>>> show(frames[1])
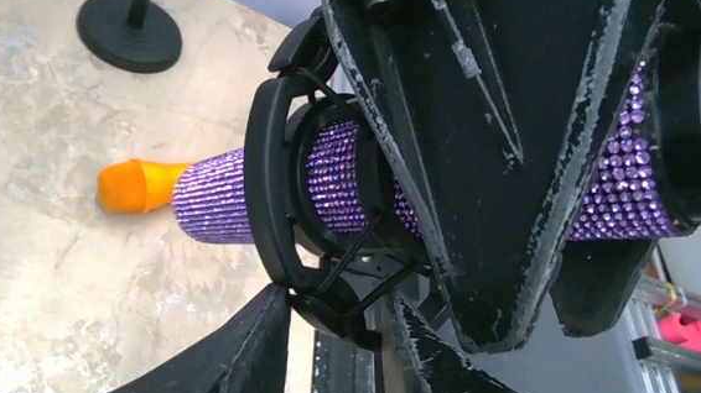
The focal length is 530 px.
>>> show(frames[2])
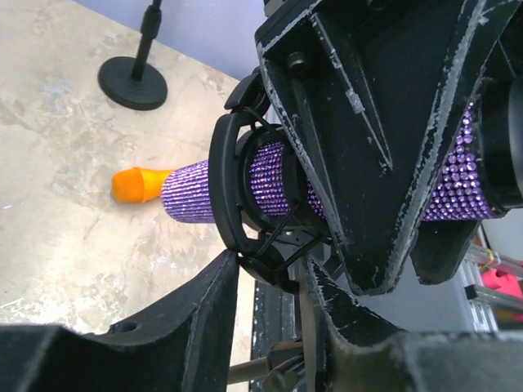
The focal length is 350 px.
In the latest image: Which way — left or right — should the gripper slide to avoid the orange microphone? Right.
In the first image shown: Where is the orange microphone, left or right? Left.
